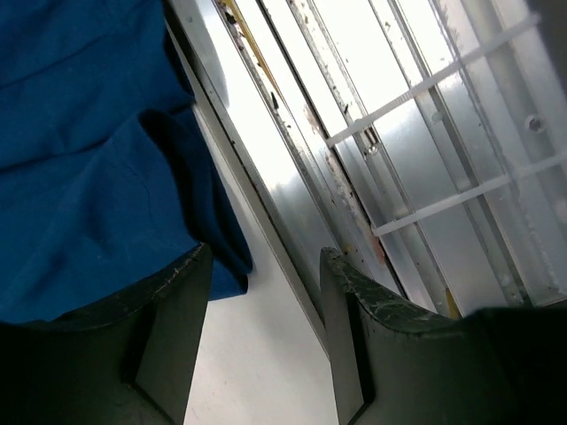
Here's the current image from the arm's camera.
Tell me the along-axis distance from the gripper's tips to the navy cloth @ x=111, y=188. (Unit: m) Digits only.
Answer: 0.035
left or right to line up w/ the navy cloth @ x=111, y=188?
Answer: left
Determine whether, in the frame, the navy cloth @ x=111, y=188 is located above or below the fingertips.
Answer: above
